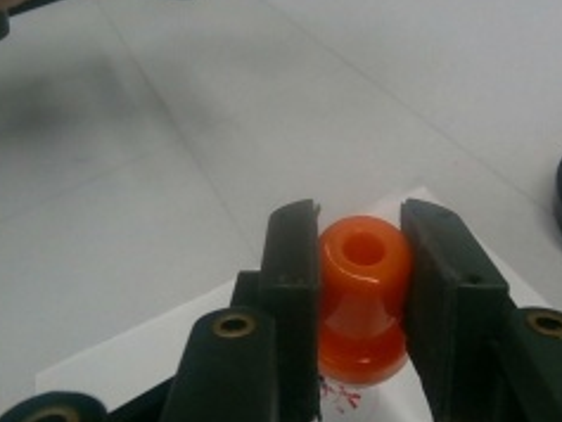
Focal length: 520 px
sensor-to-orange stamp seen at (359, 292) distance: 85 mm.
the spot at (262, 88) distance to camera: 264 mm.
nearer to lens (the spot at (541, 297) / the spot at (297, 32)): The spot at (541, 297).
sensor-to-spot at (297, 41) distance: 292 mm.
